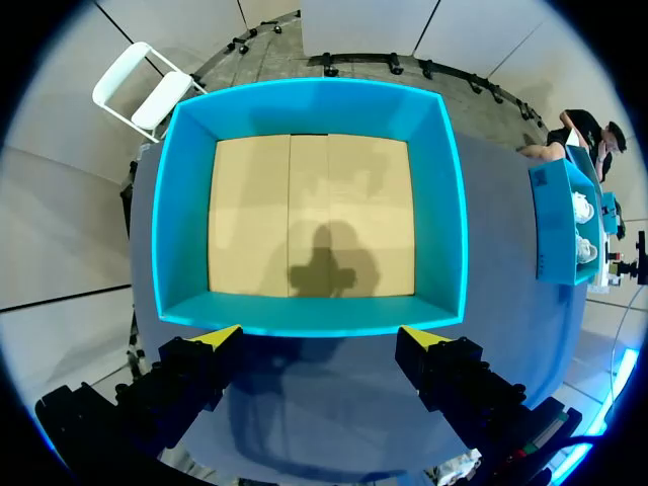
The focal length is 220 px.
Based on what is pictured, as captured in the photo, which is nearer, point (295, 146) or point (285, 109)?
point (285, 109)

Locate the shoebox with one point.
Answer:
[555,223]

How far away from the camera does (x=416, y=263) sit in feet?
1.09

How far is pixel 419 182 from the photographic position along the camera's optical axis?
309mm

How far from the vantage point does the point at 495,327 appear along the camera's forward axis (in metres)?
0.35

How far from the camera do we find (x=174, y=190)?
0.771 ft

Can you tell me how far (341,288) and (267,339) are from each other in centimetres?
15.8

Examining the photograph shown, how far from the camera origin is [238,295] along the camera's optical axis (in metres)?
0.33

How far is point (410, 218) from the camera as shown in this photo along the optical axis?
33.9cm

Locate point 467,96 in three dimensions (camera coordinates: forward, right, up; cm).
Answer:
(106.5, 113.9, 118.8)

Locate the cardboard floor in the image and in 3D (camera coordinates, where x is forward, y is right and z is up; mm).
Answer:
(253, 204), at (337, -113, 73)

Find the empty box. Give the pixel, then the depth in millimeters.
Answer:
[305, 322], 226 millimeters

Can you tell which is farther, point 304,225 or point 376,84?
point 304,225

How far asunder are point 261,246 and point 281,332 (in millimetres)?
171

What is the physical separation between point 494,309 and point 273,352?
47.0cm

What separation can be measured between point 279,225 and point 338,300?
0.15 meters

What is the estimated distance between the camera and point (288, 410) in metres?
0.34

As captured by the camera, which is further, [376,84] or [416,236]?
[416,236]

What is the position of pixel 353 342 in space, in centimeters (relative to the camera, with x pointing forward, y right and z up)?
(34.3, 5.5, -16.4)

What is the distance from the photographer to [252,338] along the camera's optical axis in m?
0.34
